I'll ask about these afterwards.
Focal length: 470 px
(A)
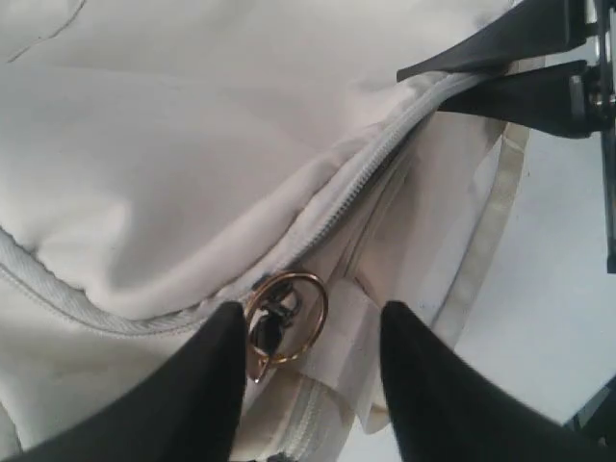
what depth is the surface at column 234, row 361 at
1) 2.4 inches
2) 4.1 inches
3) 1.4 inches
2
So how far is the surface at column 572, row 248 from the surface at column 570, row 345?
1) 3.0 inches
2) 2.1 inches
1
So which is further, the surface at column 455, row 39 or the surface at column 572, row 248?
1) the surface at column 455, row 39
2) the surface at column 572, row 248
2
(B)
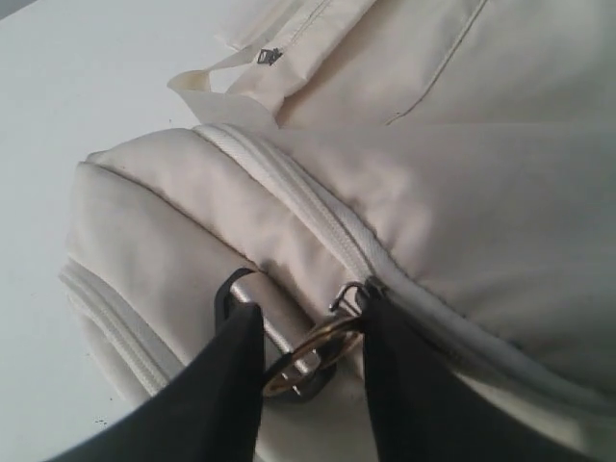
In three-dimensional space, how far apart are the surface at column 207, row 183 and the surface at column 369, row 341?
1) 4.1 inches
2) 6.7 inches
1
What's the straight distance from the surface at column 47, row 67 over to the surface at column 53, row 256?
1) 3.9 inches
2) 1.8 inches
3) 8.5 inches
3
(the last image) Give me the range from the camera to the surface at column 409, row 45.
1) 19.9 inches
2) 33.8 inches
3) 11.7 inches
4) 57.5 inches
3
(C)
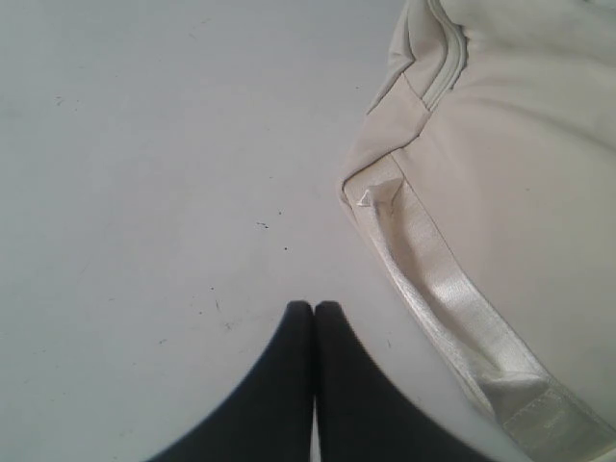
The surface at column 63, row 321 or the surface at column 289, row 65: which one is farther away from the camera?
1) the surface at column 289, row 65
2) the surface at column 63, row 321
1
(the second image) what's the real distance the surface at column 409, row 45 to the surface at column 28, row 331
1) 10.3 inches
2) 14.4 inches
2
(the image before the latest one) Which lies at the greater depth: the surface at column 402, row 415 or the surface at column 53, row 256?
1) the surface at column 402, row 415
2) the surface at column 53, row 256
2
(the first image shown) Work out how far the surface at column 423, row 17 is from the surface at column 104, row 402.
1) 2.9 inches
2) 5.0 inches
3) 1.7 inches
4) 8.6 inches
4
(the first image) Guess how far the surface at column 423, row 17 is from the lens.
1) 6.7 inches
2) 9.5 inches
2
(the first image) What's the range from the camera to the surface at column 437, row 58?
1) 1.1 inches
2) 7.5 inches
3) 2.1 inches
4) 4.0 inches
2
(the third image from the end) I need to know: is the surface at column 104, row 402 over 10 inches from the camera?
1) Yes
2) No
2
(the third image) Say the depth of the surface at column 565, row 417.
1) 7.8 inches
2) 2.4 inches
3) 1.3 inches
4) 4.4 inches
1
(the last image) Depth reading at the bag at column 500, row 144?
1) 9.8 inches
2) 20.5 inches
1
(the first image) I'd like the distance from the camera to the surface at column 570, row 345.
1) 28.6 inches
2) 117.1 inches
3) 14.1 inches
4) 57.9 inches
3
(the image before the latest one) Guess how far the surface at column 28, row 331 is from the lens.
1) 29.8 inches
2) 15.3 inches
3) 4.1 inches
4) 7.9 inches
2
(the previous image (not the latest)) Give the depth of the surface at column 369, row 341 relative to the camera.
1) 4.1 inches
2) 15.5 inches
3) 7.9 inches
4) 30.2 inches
1
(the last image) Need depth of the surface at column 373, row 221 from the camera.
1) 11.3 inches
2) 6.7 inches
1
